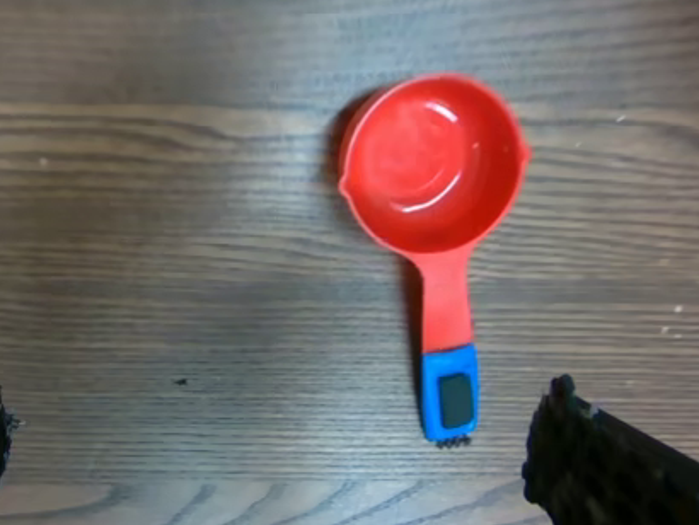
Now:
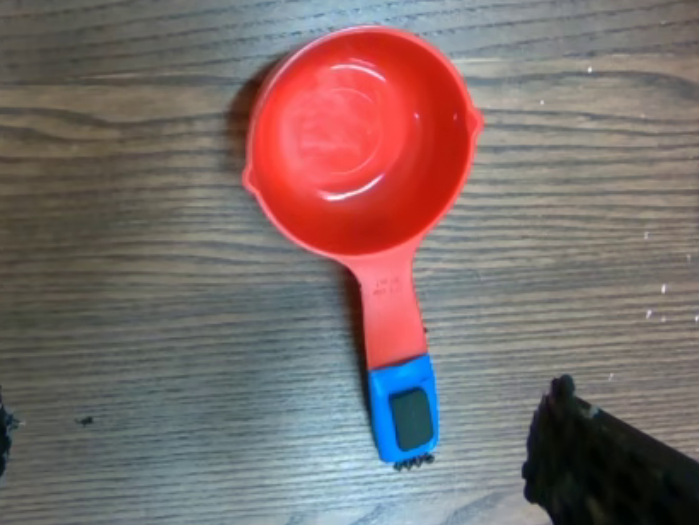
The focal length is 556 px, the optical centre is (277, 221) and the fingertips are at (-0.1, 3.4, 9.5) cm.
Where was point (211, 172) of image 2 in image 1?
[305, 181]
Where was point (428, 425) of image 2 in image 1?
[469, 408]
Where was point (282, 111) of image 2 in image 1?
[368, 136]
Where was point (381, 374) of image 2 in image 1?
[432, 358]
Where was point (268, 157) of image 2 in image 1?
[356, 171]
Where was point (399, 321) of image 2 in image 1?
[453, 313]
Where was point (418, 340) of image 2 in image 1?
[466, 331]
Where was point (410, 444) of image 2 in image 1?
[452, 423]
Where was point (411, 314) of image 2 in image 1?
[463, 308]
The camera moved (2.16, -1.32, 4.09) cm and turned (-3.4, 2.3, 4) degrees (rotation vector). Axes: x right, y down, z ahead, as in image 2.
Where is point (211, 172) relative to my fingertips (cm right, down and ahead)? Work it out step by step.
In image 1: (305, 181)
Lens distortion: small
Corrected for the turn = (305, 181) rotated by (3.4, -2.3, -4) degrees = (279, 147)
Parallax in x = 279 - 211 = 68 px
Pixels from centre = 279 - 277 = 2 px
Depth = (focal length * move right - pixels from centre * move ahead) / parallax = (556 * 2.16 - 2 * 4.09) / 68 = (1200.96 - 8.18) / 68 = 1192.78 / 68 = 17.5 cm
Right of the camera = (x - centre x) * depth / focal length = (211 - 277) * 17.5 / 556 = -2.1 cm
Down from the camera = (y - centre y) * depth / focal length = (172 - 221) * 17.5 / 556 = -1.5 cm
Offset = (right, down, depth) - fingertips = (-2.1, -1.5, 17.5) - (-0.1, 3.4, 9.5) = (-2.0, -4.9, 8.0) cm
Between the fingers? no
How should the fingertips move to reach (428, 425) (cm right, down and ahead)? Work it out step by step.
In image 1: (469, 408)
Lens distortion: small
Corrected for the turn = (469, 408) rotated by (3.4, -2.3, -4) degrees = (452, 357)
Parallax in y = 357 - 425 = -68 px
Pixels from centre = 357 - 221 = 136 px
Depth = (focal length * move down - pixels from centre * move ahead) / parallax = (556 * (-1.32) - 136 * 4.09) / (-68) = (-733.92 - 556.24) / (-68) = -1290.16 / (-68) = 19.0 cm
Right of the camera = (x - centre x) * depth / focal length = (428 - 277) * 19.0 / 556 = 5.2 cm
Down from the camera = (y - centre y) * depth / focal length = (425 - 221) * 19.0 / 556 = 7.0 cm
Offset = (right, down, depth) - fingertips = (5.2, 7.0, 19.0) - (-0.1, 3.4, 9.5) = (5.3, 3.6, 9.5) cm
Between the fingers? no
